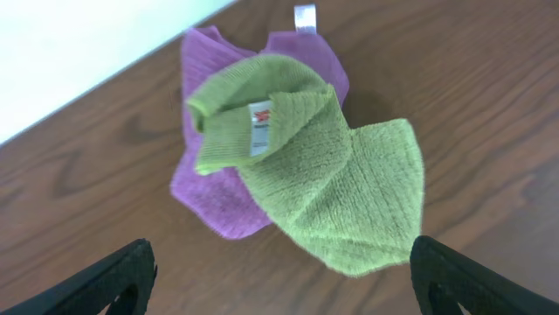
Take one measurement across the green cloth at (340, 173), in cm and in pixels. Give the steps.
True size ≈ 17.8 cm
Edges: (208, 79), (419, 230)
Size in the image = √((419 − 208)² + (230 − 79)²) = 259 px
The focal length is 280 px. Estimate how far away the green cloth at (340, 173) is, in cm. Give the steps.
Depth = focal length × true size / size in the image = 280 × 17.8 / 259 = 19.2 cm
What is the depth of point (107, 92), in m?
0.327
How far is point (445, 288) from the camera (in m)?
0.077
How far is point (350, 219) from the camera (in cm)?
18.5
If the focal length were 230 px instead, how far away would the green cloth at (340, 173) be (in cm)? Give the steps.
Depth = focal length × true size / size in the image = 230 × 17.8 / 259 = 15.8 cm
